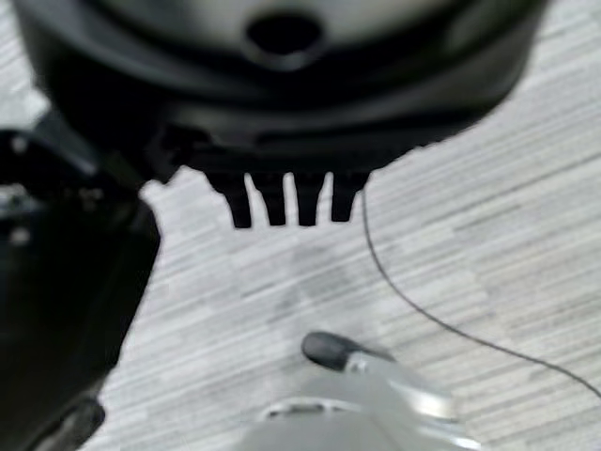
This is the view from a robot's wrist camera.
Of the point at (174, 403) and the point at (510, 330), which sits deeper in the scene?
The point at (174, 403).
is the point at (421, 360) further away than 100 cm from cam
No.
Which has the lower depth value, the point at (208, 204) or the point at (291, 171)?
The point at (291, 171).
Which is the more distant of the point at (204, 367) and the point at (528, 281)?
The point at (204, 367).
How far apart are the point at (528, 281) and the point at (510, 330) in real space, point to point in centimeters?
About 10.1 cm.
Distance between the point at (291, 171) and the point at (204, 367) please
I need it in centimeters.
About 71.5 cm.
